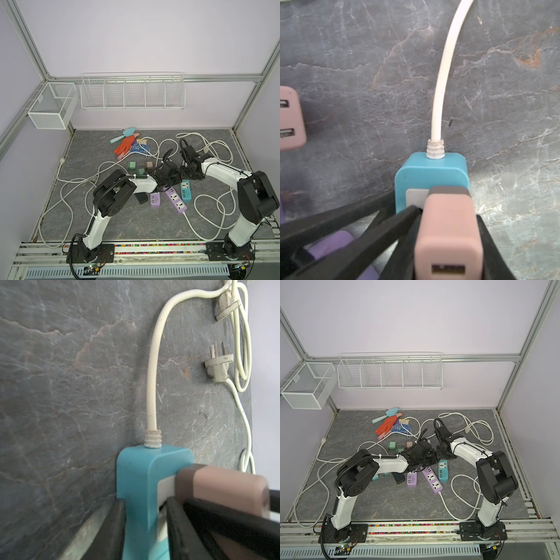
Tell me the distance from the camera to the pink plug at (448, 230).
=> It's about 61 millimetres away.
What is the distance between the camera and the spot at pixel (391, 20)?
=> I'd estimate 123 millimetres.
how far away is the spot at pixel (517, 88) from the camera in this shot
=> 111 millimetres, roughly.
